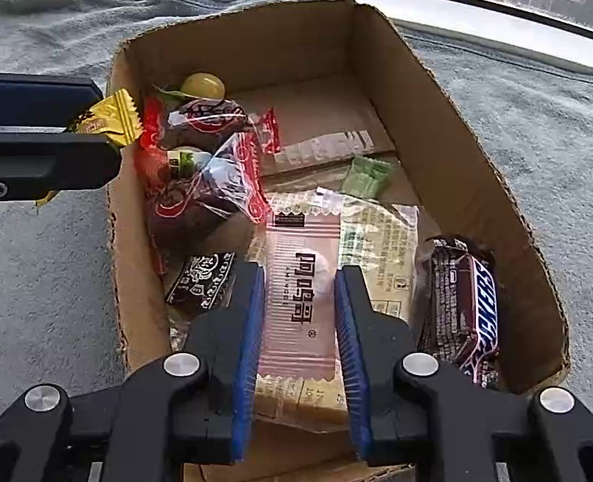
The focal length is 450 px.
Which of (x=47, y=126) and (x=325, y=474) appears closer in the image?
(x=47, y=126)

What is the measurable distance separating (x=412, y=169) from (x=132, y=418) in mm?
226

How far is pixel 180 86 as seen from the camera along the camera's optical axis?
27.8cm

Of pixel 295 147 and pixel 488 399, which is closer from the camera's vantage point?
pixel 488 399

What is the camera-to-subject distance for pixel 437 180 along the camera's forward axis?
23.8 centimetres

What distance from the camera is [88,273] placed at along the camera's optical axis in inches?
9.26

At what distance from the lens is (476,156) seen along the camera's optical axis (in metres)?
0.20

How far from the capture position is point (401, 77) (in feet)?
0.82

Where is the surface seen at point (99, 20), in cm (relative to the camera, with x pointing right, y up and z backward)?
(-17.9, 19.1, -34.3)

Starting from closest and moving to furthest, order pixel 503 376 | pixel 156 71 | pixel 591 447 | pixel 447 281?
pixel 591 447, pixel 447 281, pixel 503 376, pixel 156 71

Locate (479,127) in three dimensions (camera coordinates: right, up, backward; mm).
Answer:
(129, 76, -291)

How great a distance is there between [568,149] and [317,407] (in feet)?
0.84

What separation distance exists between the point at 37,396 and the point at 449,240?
0.561 feet

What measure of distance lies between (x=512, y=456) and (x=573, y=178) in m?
0.26

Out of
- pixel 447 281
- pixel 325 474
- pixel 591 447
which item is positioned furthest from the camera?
pixel 447 281

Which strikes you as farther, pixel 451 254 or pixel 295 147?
pixel 295 147

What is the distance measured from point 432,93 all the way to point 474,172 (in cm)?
5.2

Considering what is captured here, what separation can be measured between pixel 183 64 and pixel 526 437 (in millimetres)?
273

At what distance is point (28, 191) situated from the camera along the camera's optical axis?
10.9 cm

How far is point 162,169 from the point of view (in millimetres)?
228

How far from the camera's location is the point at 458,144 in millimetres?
216

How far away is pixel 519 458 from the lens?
7.1 cm

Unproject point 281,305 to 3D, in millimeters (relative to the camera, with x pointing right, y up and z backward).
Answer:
(-4, -18, -124)
